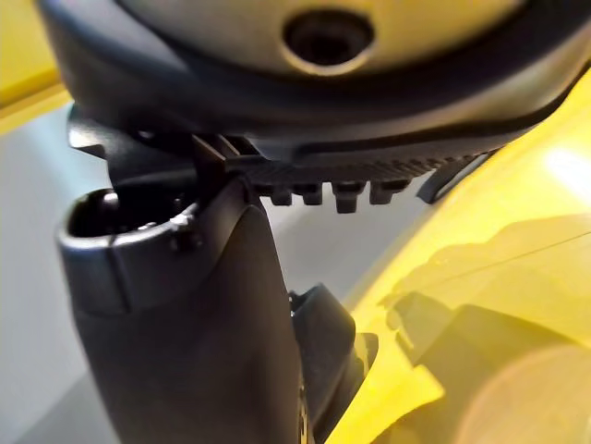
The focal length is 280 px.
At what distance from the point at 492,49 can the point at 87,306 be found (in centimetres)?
8.0

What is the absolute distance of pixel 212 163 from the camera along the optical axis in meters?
0.061

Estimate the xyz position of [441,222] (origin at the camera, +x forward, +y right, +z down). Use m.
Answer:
(0.225, 0.114, -0.004)

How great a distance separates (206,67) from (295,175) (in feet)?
0.110

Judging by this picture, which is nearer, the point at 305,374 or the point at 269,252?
the point at 269,252

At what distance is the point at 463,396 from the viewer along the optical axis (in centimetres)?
20.4

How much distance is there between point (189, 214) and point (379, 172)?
47 millimetres

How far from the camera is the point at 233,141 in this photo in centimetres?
6.3

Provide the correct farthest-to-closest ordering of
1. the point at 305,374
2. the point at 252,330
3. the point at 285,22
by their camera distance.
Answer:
1. the point at 305,374
2. the point at 252,330
3. the point at 285,22

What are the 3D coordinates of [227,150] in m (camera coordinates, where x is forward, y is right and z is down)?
(0.066, -0.017, -0.018)

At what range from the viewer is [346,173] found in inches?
2.83

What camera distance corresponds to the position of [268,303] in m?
0.068

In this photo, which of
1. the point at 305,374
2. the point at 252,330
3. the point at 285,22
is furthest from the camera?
the point at 305,374

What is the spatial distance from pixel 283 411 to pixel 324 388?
0.138ft

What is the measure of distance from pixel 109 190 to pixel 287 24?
0.048 metres

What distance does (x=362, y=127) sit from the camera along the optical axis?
0.166 ft

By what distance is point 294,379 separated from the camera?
81 mm

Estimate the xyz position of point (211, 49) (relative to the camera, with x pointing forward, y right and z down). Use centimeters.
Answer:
(4.3, -1.4, -2.8)

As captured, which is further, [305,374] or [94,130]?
[305,374]

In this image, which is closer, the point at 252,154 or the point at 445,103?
the point at 445,103

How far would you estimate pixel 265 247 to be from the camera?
69mm

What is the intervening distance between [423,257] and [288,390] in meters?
0.169

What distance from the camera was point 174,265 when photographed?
48mm
